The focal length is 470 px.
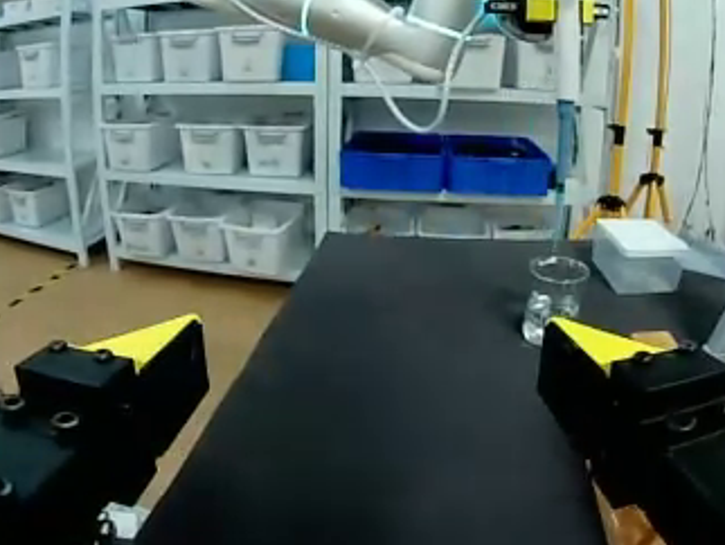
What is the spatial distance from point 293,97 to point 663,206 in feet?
6.271

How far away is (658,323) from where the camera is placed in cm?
49.4

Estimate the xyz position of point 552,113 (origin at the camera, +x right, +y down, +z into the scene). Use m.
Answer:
(0.974, -0.772, 2.180)

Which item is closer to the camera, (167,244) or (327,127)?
(327,127)

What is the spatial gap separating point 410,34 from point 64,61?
212.0 centimetres

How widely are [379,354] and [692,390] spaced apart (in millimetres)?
419

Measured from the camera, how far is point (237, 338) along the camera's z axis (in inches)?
72.33

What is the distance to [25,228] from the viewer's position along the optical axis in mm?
2387

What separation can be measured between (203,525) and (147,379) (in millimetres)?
251

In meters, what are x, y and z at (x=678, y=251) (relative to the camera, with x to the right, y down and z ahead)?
(0.416, -0.005, 0.532)

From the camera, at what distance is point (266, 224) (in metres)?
2.181

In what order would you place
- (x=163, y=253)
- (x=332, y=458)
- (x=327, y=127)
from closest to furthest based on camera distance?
(x=332, y=458)
(x=327, y=127)
(x=163, y=253)

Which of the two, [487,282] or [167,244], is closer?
[487,282]

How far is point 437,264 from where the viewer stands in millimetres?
691

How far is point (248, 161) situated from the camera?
2043mm

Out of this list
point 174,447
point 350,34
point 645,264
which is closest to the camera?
point 645,264

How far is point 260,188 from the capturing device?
203.1 cm

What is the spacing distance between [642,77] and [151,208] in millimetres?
2661

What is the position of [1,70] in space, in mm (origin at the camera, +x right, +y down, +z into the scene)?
(-2239, -1052, 2087)

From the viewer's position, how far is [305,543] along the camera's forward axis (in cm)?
27.3

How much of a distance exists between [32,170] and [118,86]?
859 millimetres

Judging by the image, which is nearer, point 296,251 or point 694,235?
point 694,235

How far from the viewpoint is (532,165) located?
1739 millimetres
